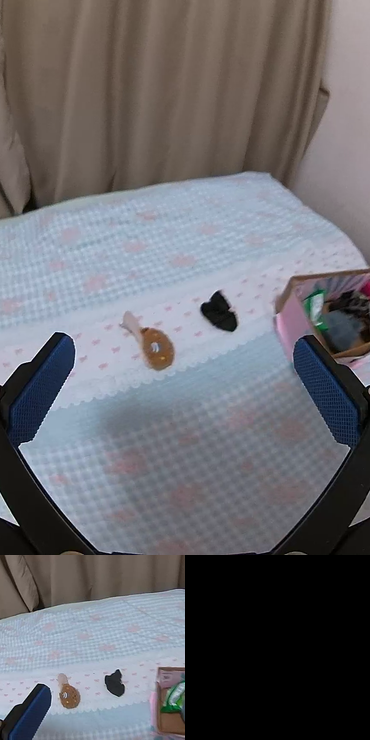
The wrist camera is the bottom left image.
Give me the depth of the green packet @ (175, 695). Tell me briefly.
In this image, the depth of the green packet @ (175, 695) is roughly 395 mm.
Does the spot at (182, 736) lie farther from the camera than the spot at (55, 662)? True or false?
false
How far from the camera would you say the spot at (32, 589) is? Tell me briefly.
The spot at (32, 589) lies at roughly 814 mm from the camera.
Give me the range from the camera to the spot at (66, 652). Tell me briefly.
Seen from the camera, the spot at (66, 652) lies at a depth of 637 mm.
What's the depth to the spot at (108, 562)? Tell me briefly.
The distance from the camera to the spot at (108, 562) is 758 mm.
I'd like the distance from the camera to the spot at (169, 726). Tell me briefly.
The depth of the spot at (169, 726) is 389 mm.
